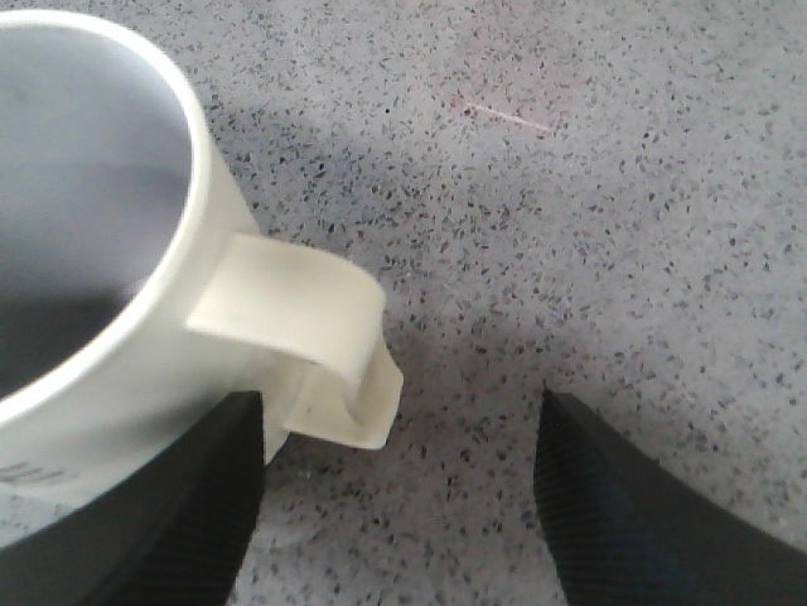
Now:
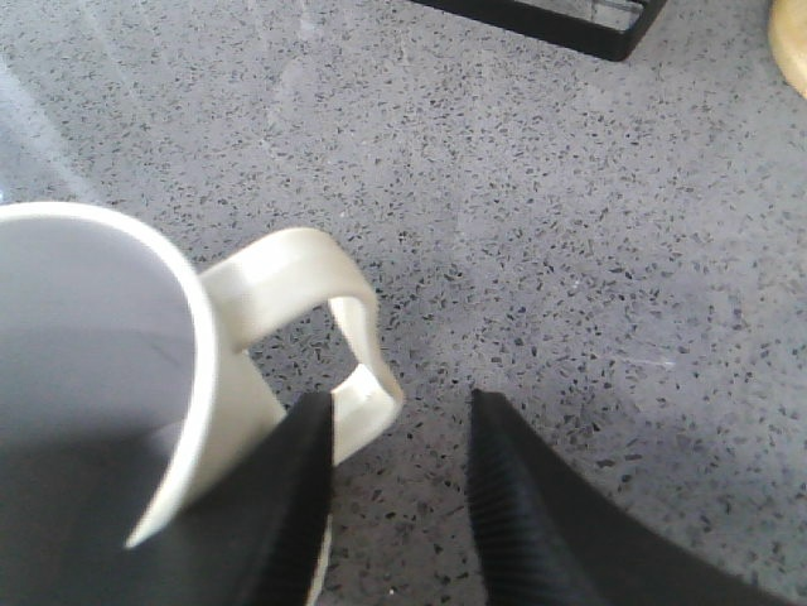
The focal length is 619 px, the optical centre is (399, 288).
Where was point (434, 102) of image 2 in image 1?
out of view
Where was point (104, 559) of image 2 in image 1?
on the gripper
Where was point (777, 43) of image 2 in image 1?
out of view
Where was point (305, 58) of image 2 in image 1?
out of view
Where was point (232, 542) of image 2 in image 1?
on the gripper
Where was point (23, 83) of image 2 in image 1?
out of view
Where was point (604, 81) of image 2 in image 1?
out of view
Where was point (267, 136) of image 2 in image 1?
out of view
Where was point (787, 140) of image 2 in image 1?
out of view
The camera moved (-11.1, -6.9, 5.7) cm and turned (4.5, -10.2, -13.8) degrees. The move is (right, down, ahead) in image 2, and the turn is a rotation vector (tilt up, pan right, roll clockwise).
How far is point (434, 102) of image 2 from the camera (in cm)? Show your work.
Same point in image 1: out of view, so can't triangulate
Estimated depth ≈ 25.7 cm
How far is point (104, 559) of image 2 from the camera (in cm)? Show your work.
Same point in image 1: it moves with the camera, so can't triangulate
Estimated depth ≈ 6.5 cm
